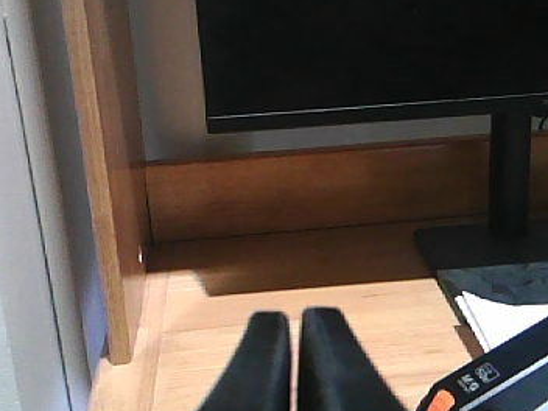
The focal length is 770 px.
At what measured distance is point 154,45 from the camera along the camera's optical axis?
717 millimetres

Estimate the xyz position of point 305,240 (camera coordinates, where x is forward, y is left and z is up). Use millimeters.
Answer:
(730, -30, -34)

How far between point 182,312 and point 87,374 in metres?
0.12

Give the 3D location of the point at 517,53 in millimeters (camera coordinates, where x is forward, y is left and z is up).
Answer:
(551, -177, 110)

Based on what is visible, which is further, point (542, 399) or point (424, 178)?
point (424, 178)

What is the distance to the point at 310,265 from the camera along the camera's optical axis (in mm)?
683

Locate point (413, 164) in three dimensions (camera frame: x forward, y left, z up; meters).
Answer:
(0.736, -0.134, 0.039)

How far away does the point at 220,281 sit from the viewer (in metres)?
0.67

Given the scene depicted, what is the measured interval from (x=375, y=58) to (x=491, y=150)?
0.19 meters

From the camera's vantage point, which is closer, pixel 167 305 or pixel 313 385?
pixel 313 385

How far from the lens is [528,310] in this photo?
574 mm

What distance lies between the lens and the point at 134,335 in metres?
0.58

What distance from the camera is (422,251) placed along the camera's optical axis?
0.69 m

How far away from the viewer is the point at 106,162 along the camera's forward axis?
1.669 feet

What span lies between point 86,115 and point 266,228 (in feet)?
0.97

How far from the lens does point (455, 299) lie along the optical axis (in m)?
0.60

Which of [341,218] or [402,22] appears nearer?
[402,22]

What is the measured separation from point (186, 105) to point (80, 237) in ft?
0.53

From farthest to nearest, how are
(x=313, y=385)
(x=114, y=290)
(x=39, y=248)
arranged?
(x=39, y=248) > (x=114, y=290) > (x=313, y=385)

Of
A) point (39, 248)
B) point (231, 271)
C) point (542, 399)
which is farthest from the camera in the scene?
point (231, 271)

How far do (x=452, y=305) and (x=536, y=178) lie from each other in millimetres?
220

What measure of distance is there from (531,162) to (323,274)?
0.809 ft

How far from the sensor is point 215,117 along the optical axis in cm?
55.2
